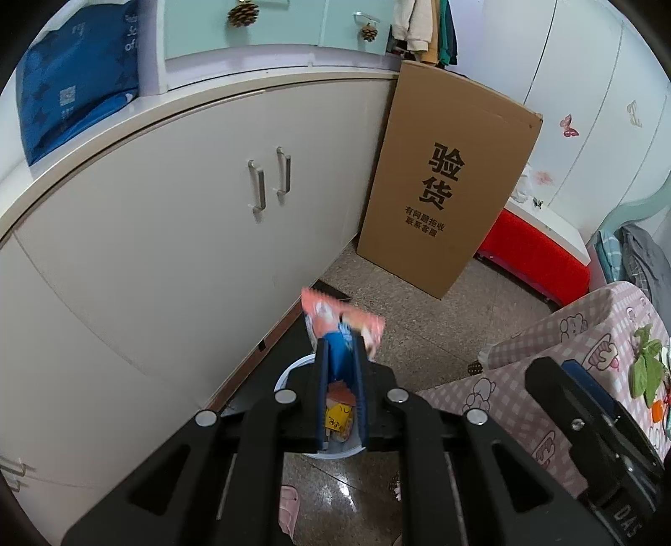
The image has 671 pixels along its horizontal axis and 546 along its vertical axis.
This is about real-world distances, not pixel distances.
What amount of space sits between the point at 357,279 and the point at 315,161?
0.61 m

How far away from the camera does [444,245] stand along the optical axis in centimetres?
88.8

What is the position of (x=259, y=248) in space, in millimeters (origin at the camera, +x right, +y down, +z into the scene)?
(-165, -69, 528)

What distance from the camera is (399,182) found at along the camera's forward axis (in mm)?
822

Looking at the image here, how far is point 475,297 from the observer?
1.09 m

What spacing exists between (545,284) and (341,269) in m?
1.09

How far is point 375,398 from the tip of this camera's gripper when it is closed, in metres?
0.05

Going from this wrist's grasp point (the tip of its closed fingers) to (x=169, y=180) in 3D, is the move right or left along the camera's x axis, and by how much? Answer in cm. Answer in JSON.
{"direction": "left", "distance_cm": 21.0}

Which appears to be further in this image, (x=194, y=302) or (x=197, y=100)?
(x=194, y=302)

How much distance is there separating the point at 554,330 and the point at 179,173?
0.61 m

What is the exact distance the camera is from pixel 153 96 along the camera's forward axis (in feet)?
0.78

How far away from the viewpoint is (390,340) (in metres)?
0.91

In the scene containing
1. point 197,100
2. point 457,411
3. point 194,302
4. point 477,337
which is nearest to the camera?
point 197,100

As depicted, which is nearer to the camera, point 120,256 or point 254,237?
point 120,256

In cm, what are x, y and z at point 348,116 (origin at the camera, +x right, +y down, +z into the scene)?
(2.7, -39.9, 53.9)

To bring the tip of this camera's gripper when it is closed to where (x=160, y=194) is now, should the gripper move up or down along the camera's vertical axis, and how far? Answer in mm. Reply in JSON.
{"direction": "up", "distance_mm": 142}

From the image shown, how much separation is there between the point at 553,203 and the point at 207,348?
5.677ft

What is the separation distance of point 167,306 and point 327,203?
50.2 centimetres

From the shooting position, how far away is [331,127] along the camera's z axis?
0.51 meters

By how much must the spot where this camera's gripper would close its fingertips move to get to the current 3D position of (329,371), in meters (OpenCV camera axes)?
(-0.003, 0.006, -0.020)

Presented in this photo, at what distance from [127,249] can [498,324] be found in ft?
4.22

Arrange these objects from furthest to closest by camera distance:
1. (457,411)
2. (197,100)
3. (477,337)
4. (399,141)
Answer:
(477,337) → (399,141) → (457,411) → (197,100)

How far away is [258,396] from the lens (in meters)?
0.74

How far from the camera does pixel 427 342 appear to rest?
92.3cm

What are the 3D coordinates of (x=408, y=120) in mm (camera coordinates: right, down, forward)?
(213, -484, 652)

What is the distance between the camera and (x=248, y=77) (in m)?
0.28
